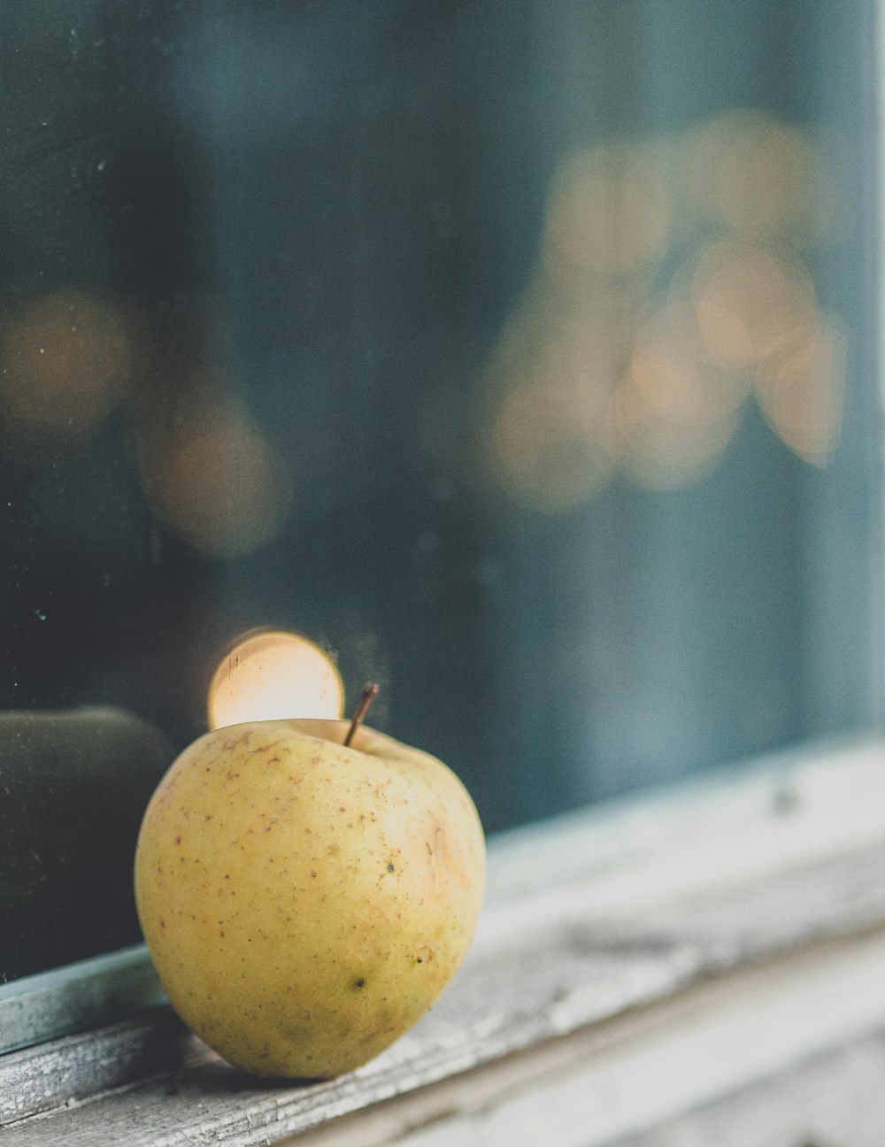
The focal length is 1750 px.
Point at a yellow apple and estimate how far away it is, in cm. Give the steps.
Position in the image: (307, 891)
Opposite edges: (249, 1070), (362, 727)
Size in the image = √((362 - 249)² + (1070 - 727)²) = 361 px
True size ≈ 7.7 cm
Depth = focal length × true size / size in the image = 1750 × 7.7 / 361 = 37.3 cm
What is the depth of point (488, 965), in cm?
48.7
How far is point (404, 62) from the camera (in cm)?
52.9
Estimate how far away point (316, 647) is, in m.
0.47
